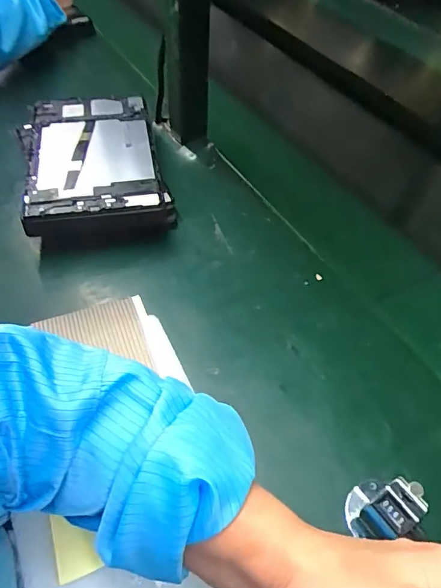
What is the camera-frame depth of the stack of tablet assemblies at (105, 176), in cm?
53.8
